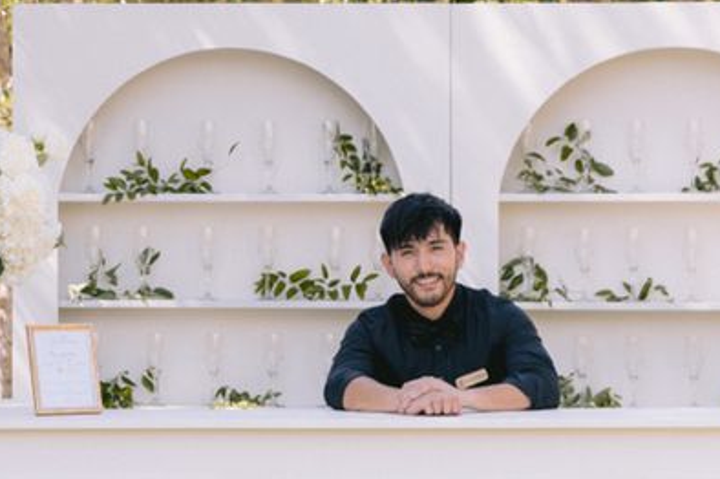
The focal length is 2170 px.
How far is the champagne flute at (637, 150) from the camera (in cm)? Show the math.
Endpoints: (636, 117), (637, 192)
Actual size ~ 23.2 cm
Size in pixels = sqrt((637 - 636)**2 + (192 - 117)**2) = 75 px
Depth = focal length * actual size / size in pixels = 2170 * 23.2 / 75 = 671.3 cm
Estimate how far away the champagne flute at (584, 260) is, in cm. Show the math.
Endpoints: (584, 228), (584, 301)
Actual size ~ 22.3 cm
Size in pixels = 301 - 228 = 73 px
Depth = focal length * actual size / size in pixels = 2170 * 22.3 / 73 = 662.9 cm
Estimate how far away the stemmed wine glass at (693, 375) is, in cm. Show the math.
Endpoints: (693, 337), (696, 408)
Actual size ~ 21.6 cm
Size in pixels = sqrt((696 - 693)**2 + (408 - 337)**2) = 71 px
Depth = focal length * actual size / size in pixels = 2170 * 21.6 / 71 = 660.2 cm
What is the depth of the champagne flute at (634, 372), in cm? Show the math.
Endpoints: (634, 336), (634, 408)
Actual size ~ 22.3 cm
Size in pixels = 408 - 336 = 72 px
Depth = focal length * actual size / size in pixels = 2170 * 22.3 / 72 = 672.1 cm
